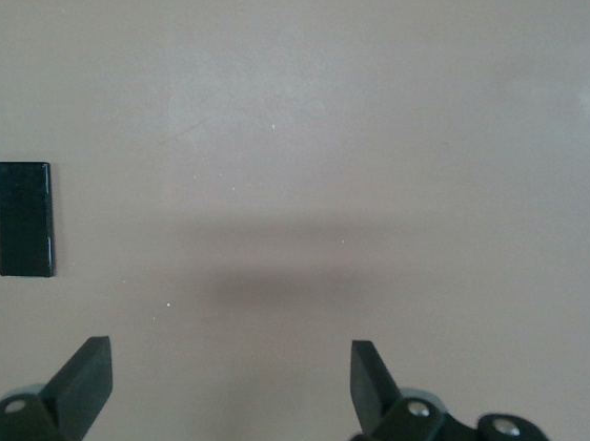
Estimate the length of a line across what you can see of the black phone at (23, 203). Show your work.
Real span ≈ 15.5 cm
Endpoints: (21, 162), (27, 275)
Apparent span = √((27 - 21)² + (275 - 162)²) = 113 px
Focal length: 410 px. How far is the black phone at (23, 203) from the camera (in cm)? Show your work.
Distance = focal length · real span / apparent span = 410 · 15.5 / 113 = 56.2 cm
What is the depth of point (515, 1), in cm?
51.7
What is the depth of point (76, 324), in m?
0.57
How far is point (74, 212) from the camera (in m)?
0.55
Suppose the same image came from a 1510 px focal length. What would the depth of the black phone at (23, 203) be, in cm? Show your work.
Distance = focal length · real span / apparent span = 1510 · 15.5 / 113 = 207.1 cm
